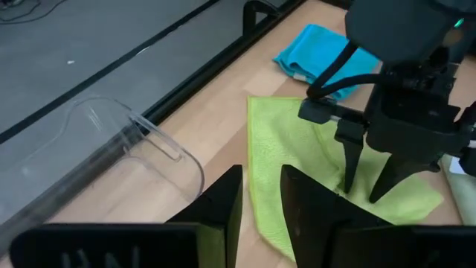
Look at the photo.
Compared with the fingertips, the towel at pixel (293, 141) sits off to the side by 7 centimetres right.
The approach depth from the fingertips to the towel at pixel (293, 141) is about 23 centimetres.
